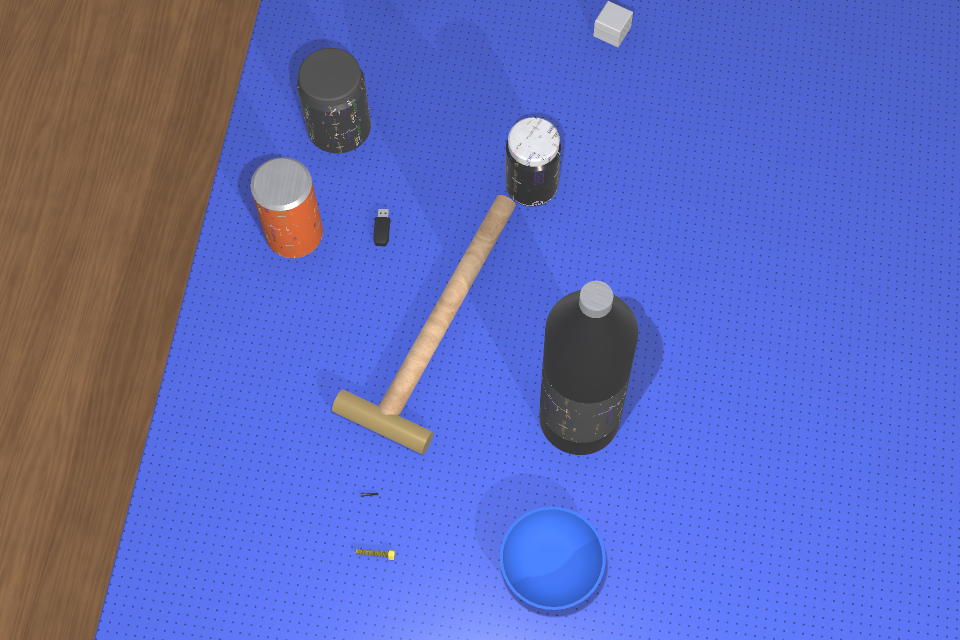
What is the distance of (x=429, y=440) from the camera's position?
161.8cm

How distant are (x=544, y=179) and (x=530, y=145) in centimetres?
4.9

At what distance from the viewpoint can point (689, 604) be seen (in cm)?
155.6

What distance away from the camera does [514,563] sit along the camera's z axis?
156.4cm

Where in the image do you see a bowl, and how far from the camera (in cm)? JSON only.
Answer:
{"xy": [552, 558], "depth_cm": 157.3}

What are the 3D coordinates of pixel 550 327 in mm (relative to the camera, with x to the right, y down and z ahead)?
(66, 7, 1421)

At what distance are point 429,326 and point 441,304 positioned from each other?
30 millimetres

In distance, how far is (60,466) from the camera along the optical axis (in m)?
2.506

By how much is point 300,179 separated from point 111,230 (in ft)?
3.792

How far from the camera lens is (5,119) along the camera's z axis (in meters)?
2.782

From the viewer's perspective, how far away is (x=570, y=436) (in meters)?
1.575

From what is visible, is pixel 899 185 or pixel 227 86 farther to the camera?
pixel 227 86

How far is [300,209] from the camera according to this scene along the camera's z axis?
5.340 ft

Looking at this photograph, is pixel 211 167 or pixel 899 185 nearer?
pixel 899 185

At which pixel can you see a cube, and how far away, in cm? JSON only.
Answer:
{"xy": [613, 24], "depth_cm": 180.9}

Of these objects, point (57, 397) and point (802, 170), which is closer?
point (802, 170)

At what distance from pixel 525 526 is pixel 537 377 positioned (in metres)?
0.177

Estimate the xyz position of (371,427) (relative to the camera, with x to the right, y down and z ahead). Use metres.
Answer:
(-0.116, 0.115, 1.620)

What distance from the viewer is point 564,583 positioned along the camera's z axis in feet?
5.125
